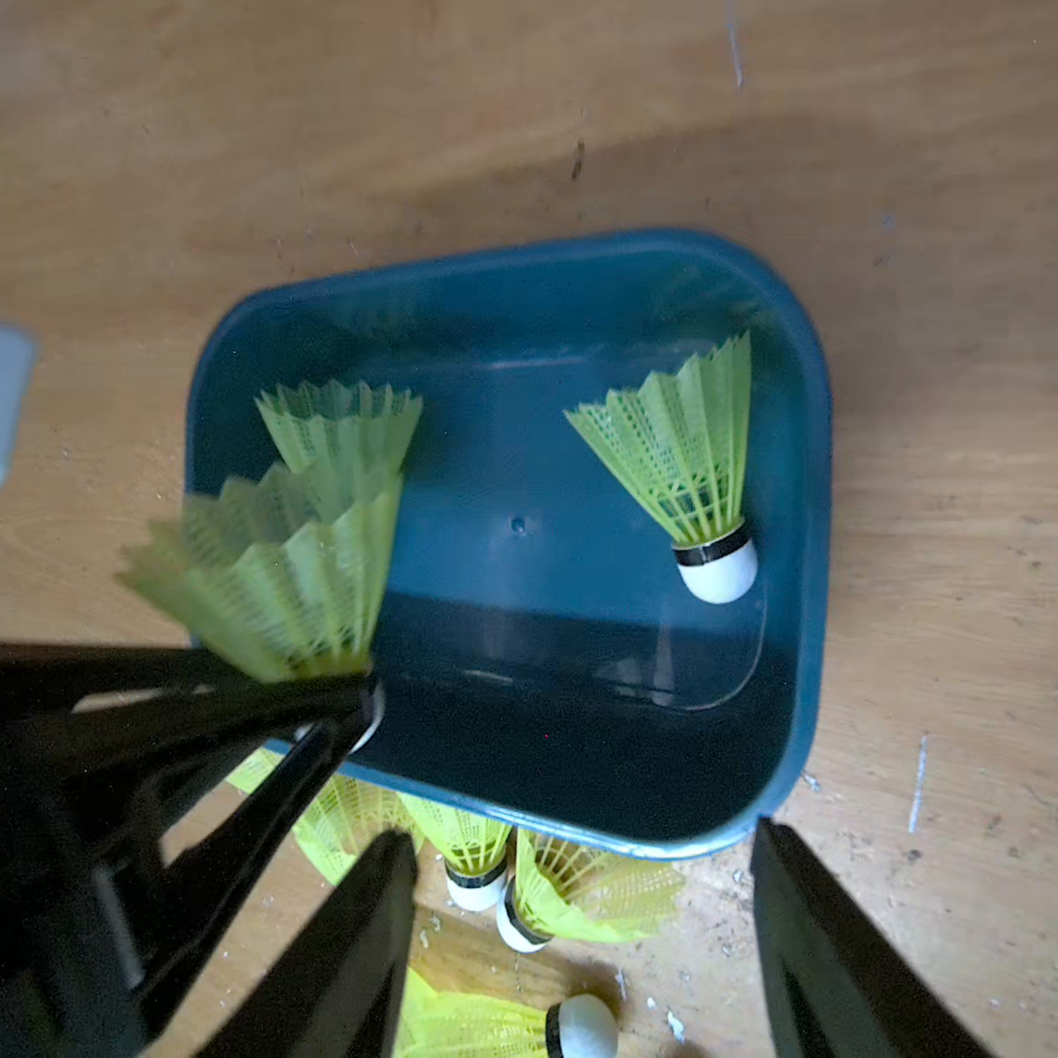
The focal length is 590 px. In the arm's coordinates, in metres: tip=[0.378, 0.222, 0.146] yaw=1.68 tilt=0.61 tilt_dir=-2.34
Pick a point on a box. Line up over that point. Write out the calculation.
Box: pixel (815, 548)
Spot straight below the gripper: (713, 674)
Gap right in the picture ≈ 0.034 m
Gap up in the picture ≈ 0.046 m
Picture right, in the arm's axes = (cos(yaw), sin(yaw)) = (cos(1.68), sin(1.68)) = (-0.109, 0.994)
Picture up, in the arm's axes = (-sin(yaw), cos(yaw)) = (-0.994, -0.109)
Move = gap right × picture right + gap up × picture up = 0.034 × (-0.109, 0.994) + 0.046 × (-0.994, -0.109) = (-0.049, 0.029) m
New position = tip + move = (0.378, 0.222) + (-0.049, 0.029) = (0.329, 0.251) m
Length of the move = √((-0.049)² + 0.029²) = 0.057 m
Already lined up (within 0.02 m)? 0.057 ≥ 0.02, so no
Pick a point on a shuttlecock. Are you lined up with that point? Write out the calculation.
Shuttlecock: pixel (279, 586)
Spot straight below the gripper: (713, 674)
Gap right in the picture ≈ -0.088 m
Gap up in the picture ≈ 0.037 m
Picture right, in the arm's axes = (cos(yaw), sin(yaw)) = (cos(1.68), sin(1.68)) = (-0.109, 0.994)
Picture up, in the arm's axes = (-sin(yaw), cos(yaw)) = (-0.994, -0.109)
Move = gap right × picture right + gap up × picture up = -0.088 × (-0.109, 0.994) + 0.037 × (-0.994, -0.109) = (-0.027, -0.092) m
New position = tip + move = (0.378, 0.222) + (-0.027, -0.092) = (0.351, 0.130) m
Length of the move = √((-0.027)² + (-0.092)²) = 0.096 m
Lined up (within 0.02 m)? 0.096 ≥ 0.02, so no
